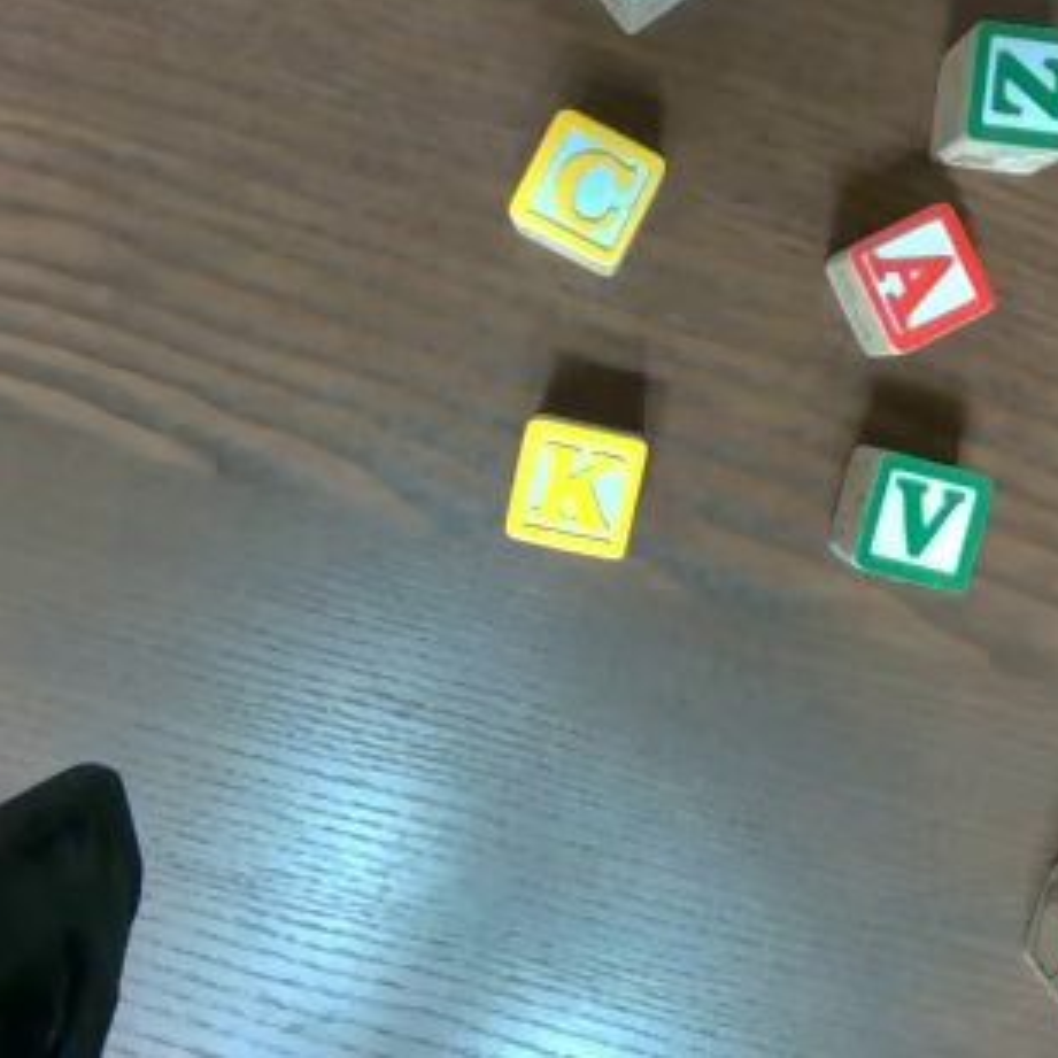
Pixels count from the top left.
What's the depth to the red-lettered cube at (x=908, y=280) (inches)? 10.9 inches
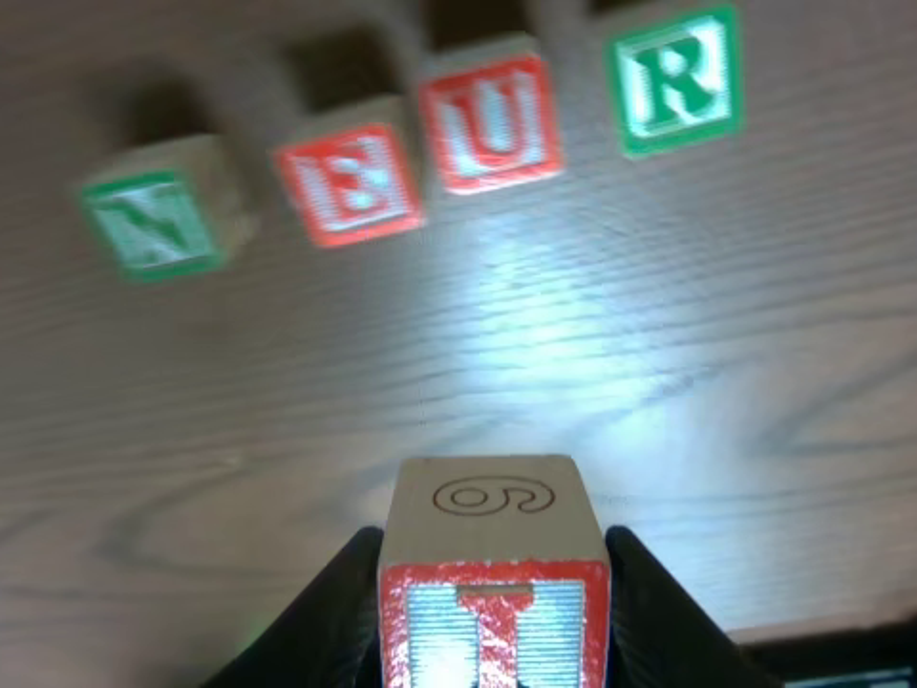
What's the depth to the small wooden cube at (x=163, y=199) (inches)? 6.4 inches
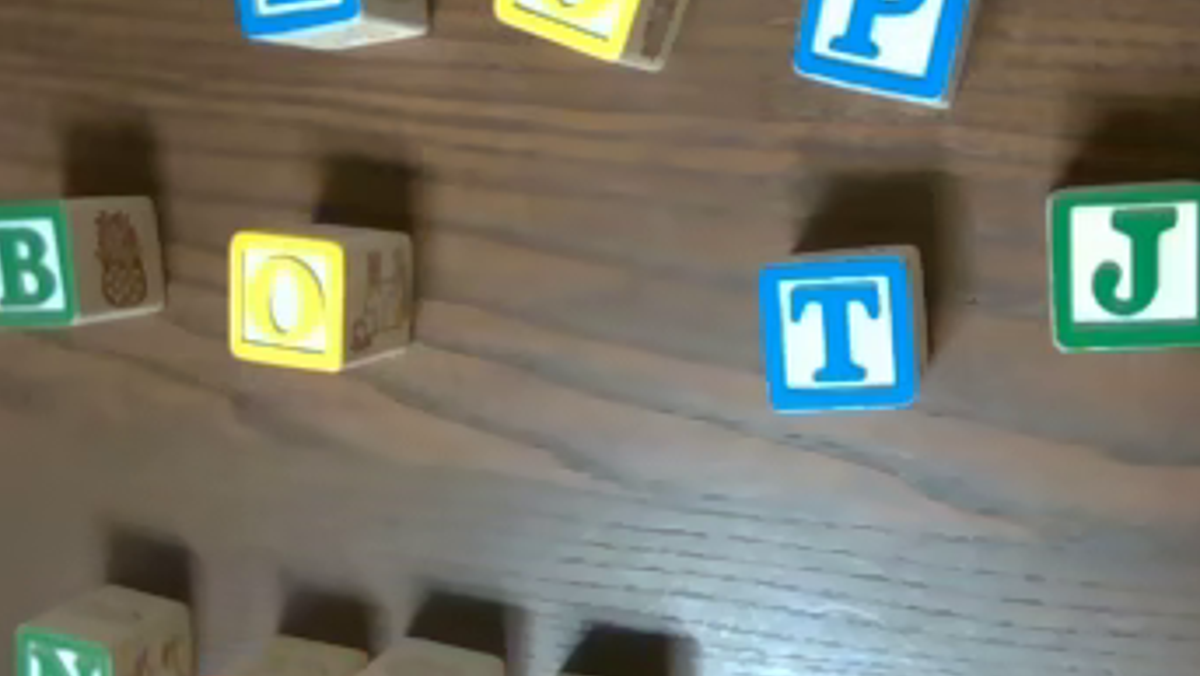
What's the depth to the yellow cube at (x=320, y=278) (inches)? 10.0 inches
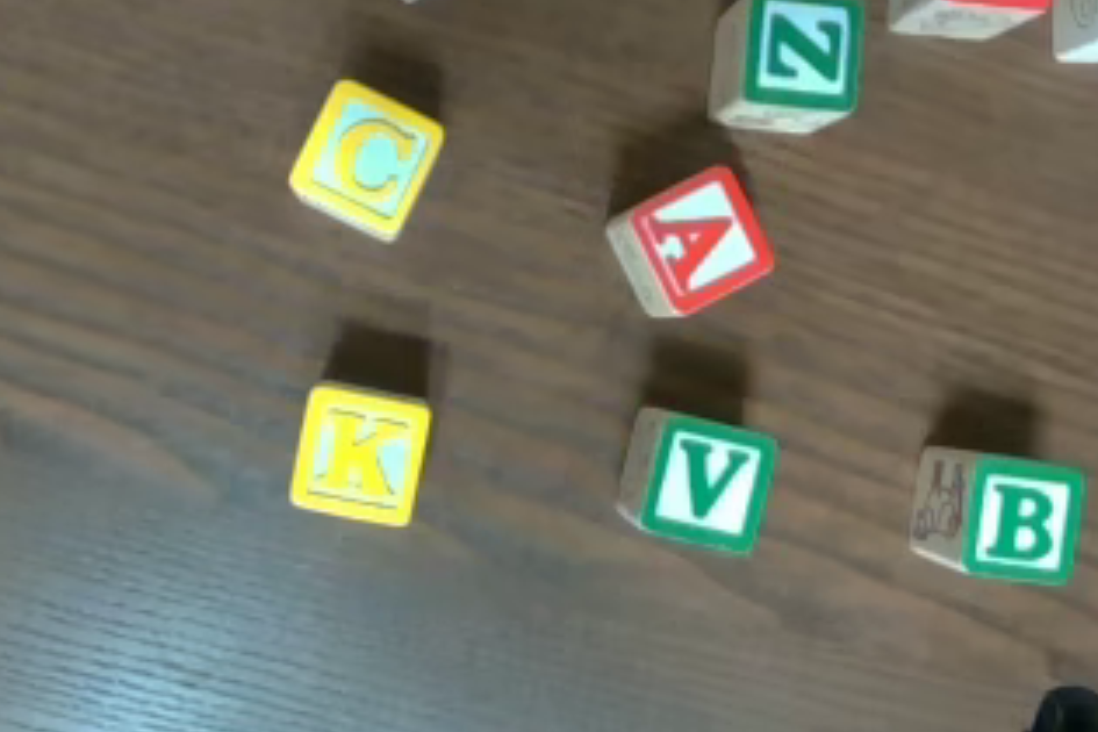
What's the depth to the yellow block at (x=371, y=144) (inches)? 10.9 inches
